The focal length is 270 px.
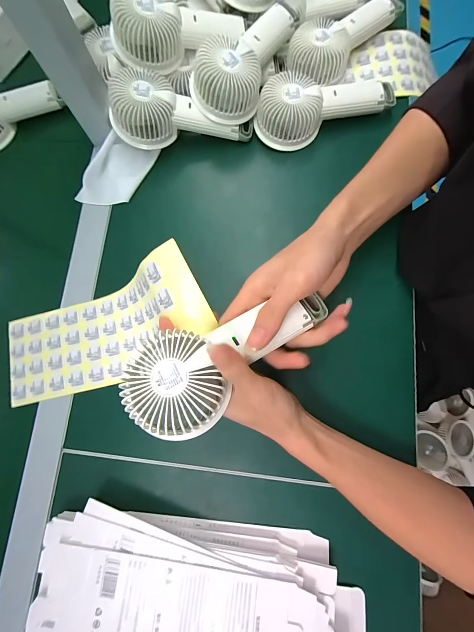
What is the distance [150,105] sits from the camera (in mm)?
335

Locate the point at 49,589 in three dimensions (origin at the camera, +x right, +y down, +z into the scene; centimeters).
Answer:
(-18.3, 26.7, 24.9)

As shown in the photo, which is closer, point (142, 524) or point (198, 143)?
point (142, 524)

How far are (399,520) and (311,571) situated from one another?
10.1cm

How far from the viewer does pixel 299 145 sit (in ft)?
1.23

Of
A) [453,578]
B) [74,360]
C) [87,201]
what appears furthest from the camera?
[87,201]

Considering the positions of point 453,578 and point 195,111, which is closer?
point 453,578

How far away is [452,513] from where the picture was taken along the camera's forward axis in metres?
0.23

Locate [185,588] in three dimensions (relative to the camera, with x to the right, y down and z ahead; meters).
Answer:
(-0.049, 0.258, 0.243)

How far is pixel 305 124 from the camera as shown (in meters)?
0.35

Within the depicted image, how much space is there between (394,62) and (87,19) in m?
0.47

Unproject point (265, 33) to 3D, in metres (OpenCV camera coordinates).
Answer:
(0.034, -0.353, 0.347)

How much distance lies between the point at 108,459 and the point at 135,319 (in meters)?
0.16

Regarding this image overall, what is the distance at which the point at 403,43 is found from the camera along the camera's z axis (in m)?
0.40

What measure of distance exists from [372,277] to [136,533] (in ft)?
1.25

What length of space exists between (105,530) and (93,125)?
48.2 centimetres

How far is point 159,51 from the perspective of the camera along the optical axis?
1.128 feet

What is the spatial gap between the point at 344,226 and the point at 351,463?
0.704 feet

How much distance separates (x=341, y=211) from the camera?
0.24 m

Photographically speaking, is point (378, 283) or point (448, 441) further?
point (448, 441)

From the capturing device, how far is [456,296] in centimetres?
24.9

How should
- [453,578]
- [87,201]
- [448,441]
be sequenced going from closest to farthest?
[453,578]
[87,201]
[448,441]

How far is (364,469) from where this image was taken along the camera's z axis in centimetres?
24.6
